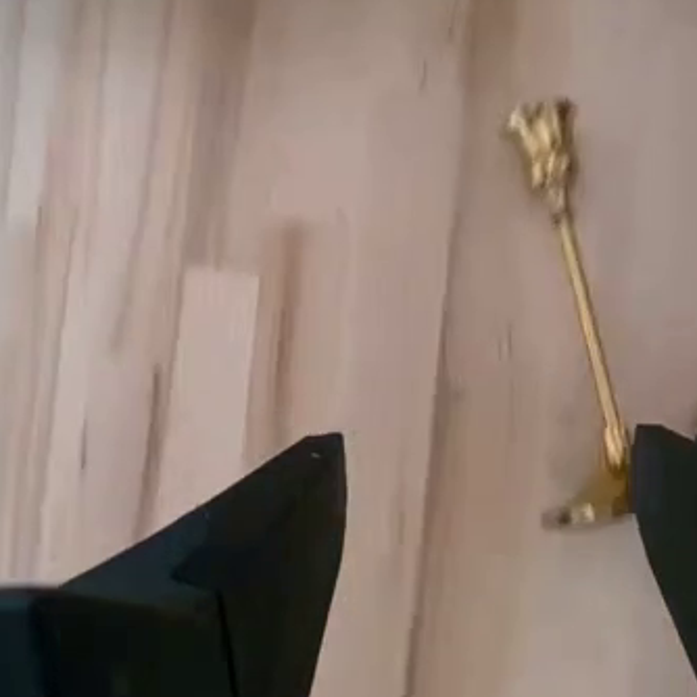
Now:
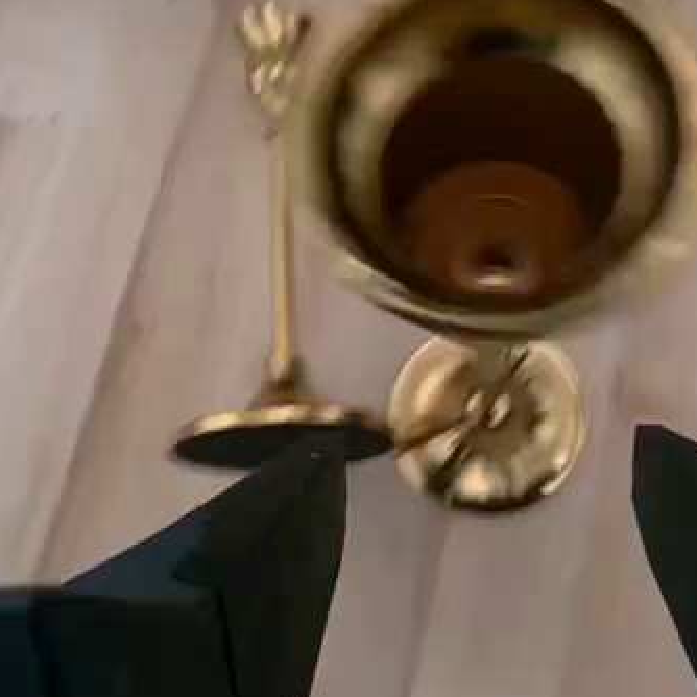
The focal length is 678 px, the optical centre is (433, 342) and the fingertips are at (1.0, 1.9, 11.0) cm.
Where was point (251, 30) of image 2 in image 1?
[524, 135]
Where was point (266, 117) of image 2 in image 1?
[548, 206]
